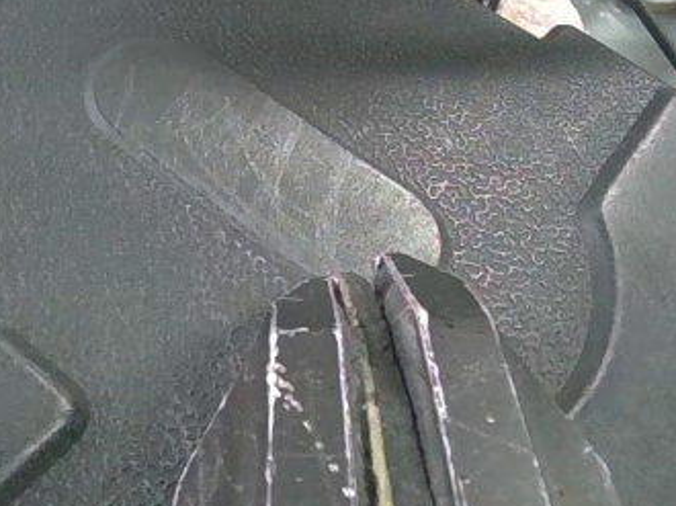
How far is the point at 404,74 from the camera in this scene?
0.130 meters

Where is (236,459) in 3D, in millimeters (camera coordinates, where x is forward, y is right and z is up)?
(79, -10, -20)

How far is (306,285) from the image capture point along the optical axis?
12.2cm

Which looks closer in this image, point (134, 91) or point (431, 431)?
point (431, 431)

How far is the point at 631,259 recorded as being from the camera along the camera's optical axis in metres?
0.137

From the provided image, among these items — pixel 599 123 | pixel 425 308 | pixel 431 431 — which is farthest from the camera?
pixel 599 123

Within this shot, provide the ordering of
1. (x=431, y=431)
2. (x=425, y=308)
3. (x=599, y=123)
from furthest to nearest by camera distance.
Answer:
(x=599, y=123)
(x=425, y=308)
(x=431, y=431)

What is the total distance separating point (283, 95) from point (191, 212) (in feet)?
0.087

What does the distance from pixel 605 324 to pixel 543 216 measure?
2.2 cm

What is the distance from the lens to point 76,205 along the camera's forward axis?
0.106m

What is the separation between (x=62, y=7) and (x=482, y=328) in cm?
8.1

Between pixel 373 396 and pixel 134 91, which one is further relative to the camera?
pixel 134 91

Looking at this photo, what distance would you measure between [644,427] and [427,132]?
0.053 metres

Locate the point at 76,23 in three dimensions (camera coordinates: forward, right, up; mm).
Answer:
(124, -41, 36)

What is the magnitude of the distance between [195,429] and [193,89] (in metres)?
0.055

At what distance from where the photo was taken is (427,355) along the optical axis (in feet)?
0.301

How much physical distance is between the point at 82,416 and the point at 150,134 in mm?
44

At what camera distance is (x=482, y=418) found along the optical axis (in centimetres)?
7.1

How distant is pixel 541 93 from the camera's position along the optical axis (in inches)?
5.18

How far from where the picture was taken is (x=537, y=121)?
12.9 cm

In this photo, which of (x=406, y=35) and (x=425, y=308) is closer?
(x=425, y=308)

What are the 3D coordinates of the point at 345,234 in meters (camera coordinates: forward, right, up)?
(0.110, 0.001, 0.002)

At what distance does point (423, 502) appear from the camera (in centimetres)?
6.6
